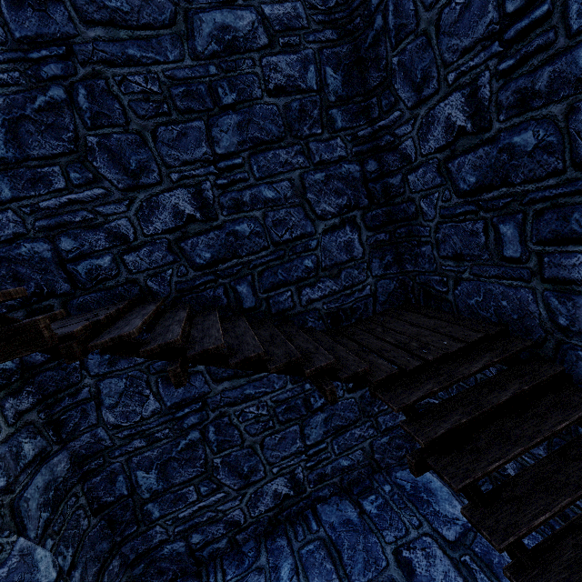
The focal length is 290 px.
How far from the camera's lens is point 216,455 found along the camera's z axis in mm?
4812

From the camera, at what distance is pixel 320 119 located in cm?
459

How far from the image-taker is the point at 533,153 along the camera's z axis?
2.84 m

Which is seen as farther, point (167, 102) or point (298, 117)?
point (298, 117)

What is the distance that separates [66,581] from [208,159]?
5.31 meters

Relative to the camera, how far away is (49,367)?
13.0 ft

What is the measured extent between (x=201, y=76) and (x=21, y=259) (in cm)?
342

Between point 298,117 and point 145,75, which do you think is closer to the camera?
point 145,75

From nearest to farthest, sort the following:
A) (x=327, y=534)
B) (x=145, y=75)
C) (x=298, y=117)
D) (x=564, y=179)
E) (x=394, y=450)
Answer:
(x=564, y=179) < (x=145, y=75) < (x=298, y=117) < (x=327, y=534) < (x=394, y=450)

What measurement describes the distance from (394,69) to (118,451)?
6.85 m

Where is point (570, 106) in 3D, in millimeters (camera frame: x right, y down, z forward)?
(2382, -1568, 2479)

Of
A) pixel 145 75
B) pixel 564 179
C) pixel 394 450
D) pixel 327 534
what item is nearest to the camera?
pixel 564 179

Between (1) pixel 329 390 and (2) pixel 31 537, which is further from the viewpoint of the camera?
(2) pixel 31 537

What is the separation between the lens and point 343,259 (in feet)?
16.4

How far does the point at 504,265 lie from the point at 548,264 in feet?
1.58

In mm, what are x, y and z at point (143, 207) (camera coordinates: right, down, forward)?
(-2061, -1161, 4059)

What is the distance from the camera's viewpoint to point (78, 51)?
12.0ft

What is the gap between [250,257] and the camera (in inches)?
180

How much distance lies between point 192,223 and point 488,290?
4176 mm

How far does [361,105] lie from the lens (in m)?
4.67

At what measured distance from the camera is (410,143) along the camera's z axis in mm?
4242

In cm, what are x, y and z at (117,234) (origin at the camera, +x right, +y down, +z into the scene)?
(-239, -78, 401)

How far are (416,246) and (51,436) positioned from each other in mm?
6010
